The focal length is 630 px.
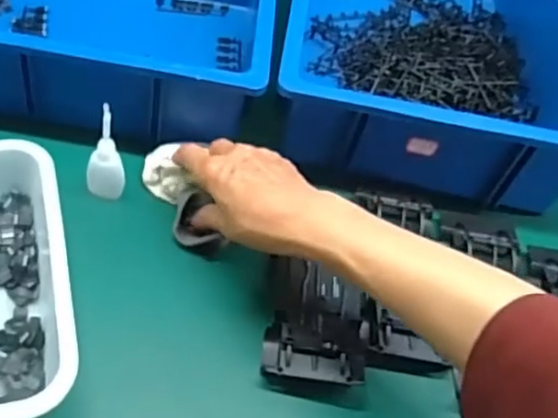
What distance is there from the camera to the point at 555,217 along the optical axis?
2.211 ft

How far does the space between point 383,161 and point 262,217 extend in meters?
0.219

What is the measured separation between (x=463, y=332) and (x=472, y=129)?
247mm

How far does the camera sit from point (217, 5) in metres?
0.813

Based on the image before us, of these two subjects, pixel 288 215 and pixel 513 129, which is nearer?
pixel 288 215

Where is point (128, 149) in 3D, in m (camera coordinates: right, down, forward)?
(-0.150, -0.059, 0.613)

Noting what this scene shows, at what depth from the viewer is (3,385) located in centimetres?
45.1

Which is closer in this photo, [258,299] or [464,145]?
[258,299]

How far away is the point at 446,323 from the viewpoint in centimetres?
41.6

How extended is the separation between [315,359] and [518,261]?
0.237 m

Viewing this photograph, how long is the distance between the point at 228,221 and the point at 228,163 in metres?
0.046

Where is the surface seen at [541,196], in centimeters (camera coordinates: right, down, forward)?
(24.7, -1.4, 65.4)

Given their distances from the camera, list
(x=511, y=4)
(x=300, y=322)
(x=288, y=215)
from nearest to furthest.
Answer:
(x=288, y=215)
(x=300, y=322)
(x=511, y=4)

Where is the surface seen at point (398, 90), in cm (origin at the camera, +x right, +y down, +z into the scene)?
(12.8, -13.1, 71.5)

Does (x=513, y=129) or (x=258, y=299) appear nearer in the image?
(x=258, y=299)

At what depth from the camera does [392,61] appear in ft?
2.402

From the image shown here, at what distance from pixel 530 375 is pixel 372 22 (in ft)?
1.858

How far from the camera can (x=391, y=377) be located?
53.0cm

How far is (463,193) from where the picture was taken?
0.662 m

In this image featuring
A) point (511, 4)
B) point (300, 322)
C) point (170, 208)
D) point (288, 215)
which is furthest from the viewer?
point (511, 4)

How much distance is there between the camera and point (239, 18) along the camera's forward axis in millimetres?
802

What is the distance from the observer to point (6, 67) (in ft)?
1.864

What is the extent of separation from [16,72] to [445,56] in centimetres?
47.2
